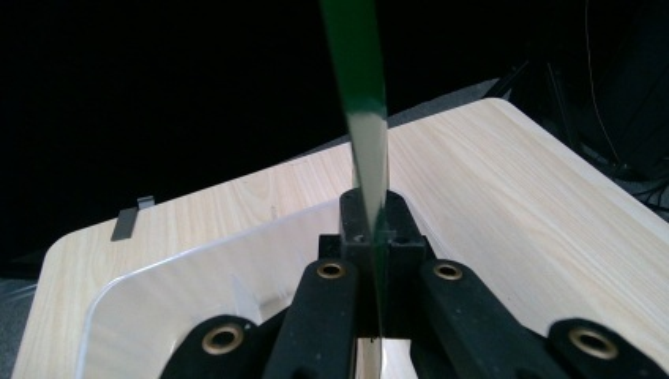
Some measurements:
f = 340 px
**Question:** Need to know the nearer one: the spot at (540, 67) or the spot at (428, 333).
**Answer:** the spot at (428, 333)

**Question:** In this picture, how far from the camera is the spot at (576, 204)? Round it.
**Answer:** 35 centimeters

**Question:** Depth of the spot at (97, 288) from the viewer? Round it.
**Answer:** 34 centimeters

**Question:** What distance separates the spot at (373, 329) from the camera? Round it.
**Answer:** 8 centimeters

